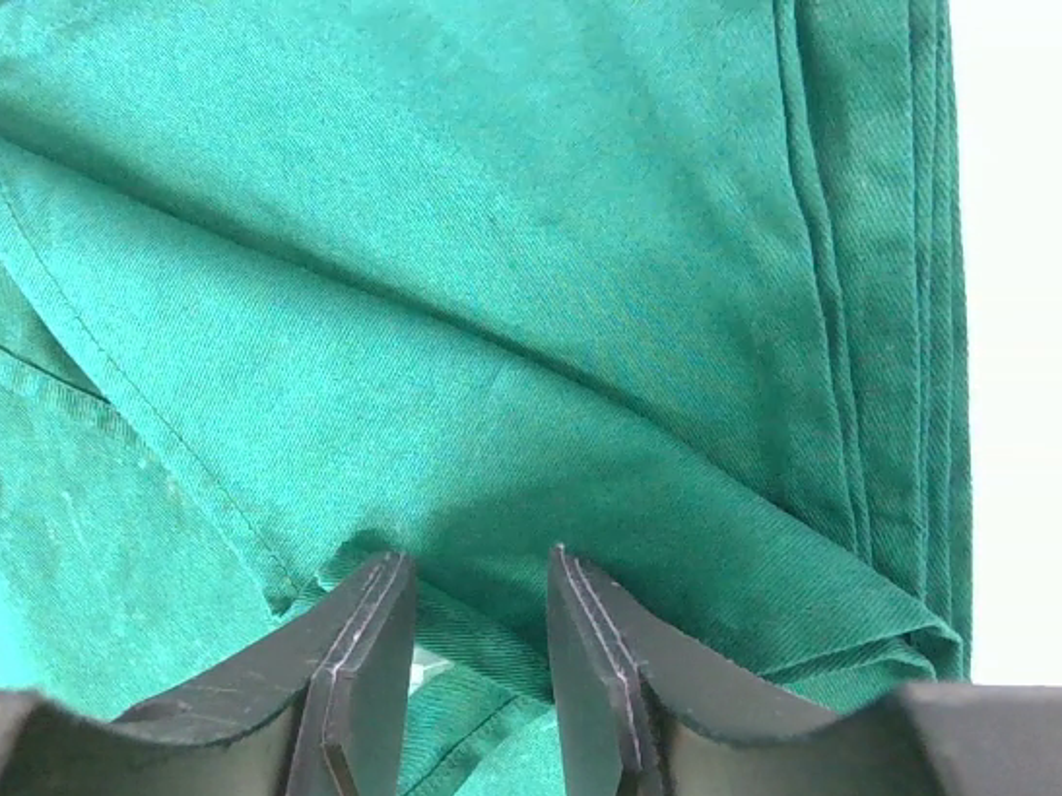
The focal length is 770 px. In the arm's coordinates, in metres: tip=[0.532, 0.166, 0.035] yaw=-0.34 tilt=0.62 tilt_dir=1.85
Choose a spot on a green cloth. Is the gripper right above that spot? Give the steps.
Green cloth: at (255, 292)
Where the gripper would land: (472, 553)
Error right in the image ≈ -0.046 m
Error up in the image ≈ 0.049 m
Image right, in the arm's axes = (cos(yaw), sin(yaw)) = (cos(-0.34), sin(-0.34)) = (0.943, -0.333)
Image up, in the arm's axes = (-sin(yaw), cos(yaw)) = (0.333, 0.943)
Move = error right · image right + error up · image up = -0.046 · (0.943, -0.333) + 0.049 · (0.333, 0.943) = (-0.027, 0.062) m
Target = tip + move = (0.532, 0.166) + (-0.027, 0.062) = (0.505, 0.228) m
Length of the move = √((-0.027)² + 0.062²) = 0.068 m
Lined up (within 0.02 m)? 0.068 ≥ 0.02, so no
